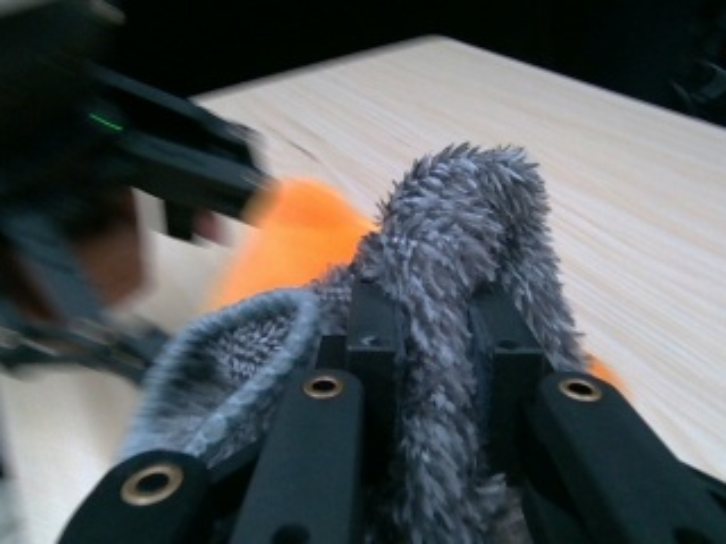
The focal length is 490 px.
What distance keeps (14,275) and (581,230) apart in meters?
0.328

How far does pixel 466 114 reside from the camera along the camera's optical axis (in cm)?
50.1

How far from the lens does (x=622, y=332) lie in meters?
0.272

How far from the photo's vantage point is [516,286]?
3.74 inches

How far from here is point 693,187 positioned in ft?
1.261

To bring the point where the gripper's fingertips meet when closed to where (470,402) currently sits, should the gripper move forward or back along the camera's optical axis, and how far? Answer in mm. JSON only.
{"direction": "back", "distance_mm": 34}

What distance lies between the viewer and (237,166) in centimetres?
17.6

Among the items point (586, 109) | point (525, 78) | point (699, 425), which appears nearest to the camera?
point (699, 425)

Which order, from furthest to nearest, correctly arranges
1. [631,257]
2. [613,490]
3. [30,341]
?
[631,257] → [30,341] → [613,490]

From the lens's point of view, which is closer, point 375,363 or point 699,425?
point 375,363

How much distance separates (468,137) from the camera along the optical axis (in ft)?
1.518

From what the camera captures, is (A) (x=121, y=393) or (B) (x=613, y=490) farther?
(A) (x=121, y=393)

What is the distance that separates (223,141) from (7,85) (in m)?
0.063

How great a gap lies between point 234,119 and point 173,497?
50.0cm

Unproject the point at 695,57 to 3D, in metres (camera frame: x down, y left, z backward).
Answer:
(-0.669, -1.036, -1.502)

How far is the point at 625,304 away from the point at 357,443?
10.95 inches

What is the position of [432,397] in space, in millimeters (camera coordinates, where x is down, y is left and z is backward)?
(20, -11, -78)

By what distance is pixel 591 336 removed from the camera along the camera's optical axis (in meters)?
0.271

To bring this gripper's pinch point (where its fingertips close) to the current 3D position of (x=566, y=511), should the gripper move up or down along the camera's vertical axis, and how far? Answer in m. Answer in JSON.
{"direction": "down", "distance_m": 0.023}

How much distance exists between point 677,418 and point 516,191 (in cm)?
20.0

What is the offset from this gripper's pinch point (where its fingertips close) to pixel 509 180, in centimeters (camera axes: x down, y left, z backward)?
(-2.4, -1.7, 1.7)

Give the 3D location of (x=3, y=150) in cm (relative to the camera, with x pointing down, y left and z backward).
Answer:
(-3.6, 10.6, -14.7)

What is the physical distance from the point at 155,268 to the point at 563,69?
1.563 m

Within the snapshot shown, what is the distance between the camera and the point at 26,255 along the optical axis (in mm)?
136

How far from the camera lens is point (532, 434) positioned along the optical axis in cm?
6.9

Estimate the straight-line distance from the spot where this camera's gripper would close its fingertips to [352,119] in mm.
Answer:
420

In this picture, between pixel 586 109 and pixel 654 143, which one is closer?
pixel 654 143
